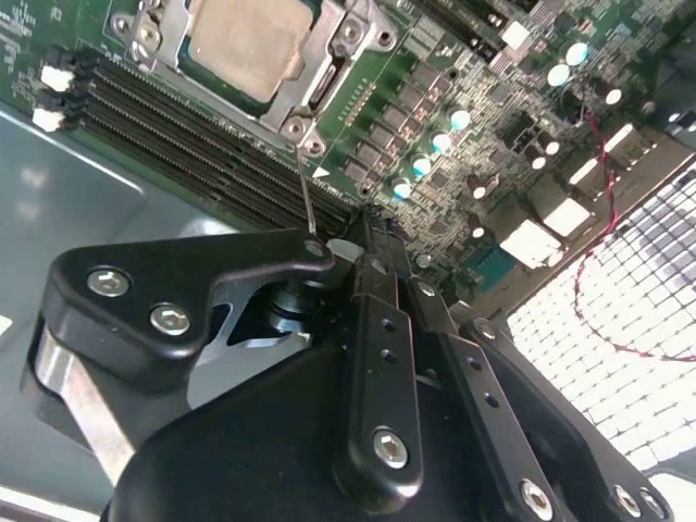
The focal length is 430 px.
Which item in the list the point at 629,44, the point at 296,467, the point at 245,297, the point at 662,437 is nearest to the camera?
the point at 296,467

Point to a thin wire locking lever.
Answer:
(306, 185)

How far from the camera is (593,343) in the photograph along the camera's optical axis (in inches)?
6.23

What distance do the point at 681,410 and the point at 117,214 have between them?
0.773 feet

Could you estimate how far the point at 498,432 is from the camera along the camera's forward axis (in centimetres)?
7.3

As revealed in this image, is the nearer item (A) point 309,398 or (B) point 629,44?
(A) point 309,398

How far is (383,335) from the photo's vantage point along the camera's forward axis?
0.283 ft

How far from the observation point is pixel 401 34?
17.3 cm

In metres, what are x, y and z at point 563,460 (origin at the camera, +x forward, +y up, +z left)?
(0.088, -0.041, -0.045)

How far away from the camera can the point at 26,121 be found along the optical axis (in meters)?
0.200

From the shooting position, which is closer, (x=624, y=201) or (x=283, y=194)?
(x=624, y=201)

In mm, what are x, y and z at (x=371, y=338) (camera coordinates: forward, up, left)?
(84, -15, -5)

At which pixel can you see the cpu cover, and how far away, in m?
(346, 49), 0.173 m

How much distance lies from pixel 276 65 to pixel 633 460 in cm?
18.6

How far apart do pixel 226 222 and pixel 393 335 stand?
16.2cm

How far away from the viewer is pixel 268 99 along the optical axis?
0.604 feet

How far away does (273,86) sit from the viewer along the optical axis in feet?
0.593

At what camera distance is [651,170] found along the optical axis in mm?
171

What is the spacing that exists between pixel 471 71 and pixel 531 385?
135mm
